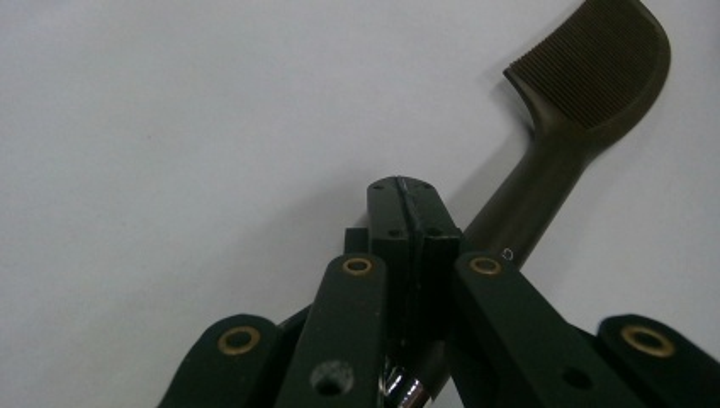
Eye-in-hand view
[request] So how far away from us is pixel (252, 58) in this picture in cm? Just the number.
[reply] 11.8
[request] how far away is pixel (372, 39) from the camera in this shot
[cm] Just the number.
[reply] 13.3
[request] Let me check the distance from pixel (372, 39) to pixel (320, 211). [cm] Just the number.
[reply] 6.8
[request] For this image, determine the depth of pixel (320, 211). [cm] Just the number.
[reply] 11.0
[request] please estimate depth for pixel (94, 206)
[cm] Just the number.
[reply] 9.4
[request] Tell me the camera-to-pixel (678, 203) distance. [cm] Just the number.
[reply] 15.4
